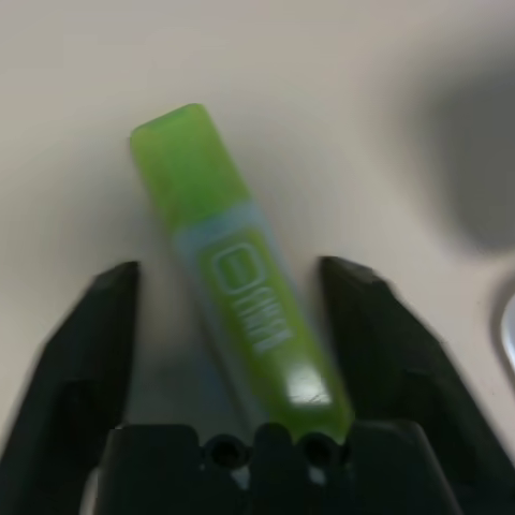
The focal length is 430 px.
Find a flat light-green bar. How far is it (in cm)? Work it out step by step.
Pixel: (211, 216)
Endpoints: (198, 302), (283, 266)
Apparent size = sqrt((283 - 198)**2 + (302 - 266)**2) = 92 px
Physical size ~ 2.5 cm
Distance from the camera = focal length * physical size / apparent size = 430 * 2.5 / 92 = 11.7 cm
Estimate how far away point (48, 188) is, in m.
0.125
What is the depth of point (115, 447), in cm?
6.2
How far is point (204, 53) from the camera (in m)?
0.131
